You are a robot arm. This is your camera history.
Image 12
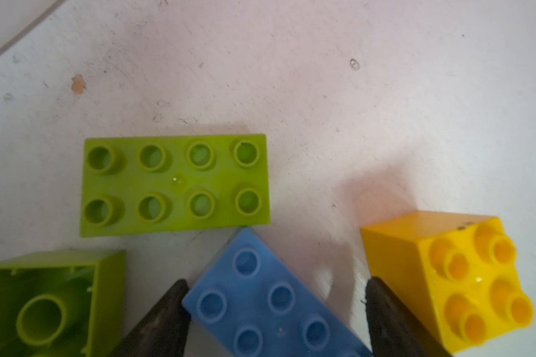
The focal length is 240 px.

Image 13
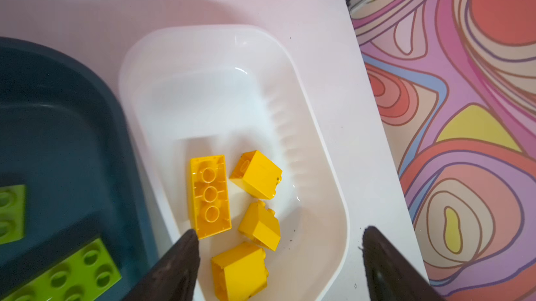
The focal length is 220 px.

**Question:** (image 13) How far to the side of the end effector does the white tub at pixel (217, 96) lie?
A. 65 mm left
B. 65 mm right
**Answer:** A

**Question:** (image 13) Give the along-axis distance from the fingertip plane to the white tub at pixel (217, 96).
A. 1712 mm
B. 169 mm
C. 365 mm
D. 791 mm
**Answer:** B

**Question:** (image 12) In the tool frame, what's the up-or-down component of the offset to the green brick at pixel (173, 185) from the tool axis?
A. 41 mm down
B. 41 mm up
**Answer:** B

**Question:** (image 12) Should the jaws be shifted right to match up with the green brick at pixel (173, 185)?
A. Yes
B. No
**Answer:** B

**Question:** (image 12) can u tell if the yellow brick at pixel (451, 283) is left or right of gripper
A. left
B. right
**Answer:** B

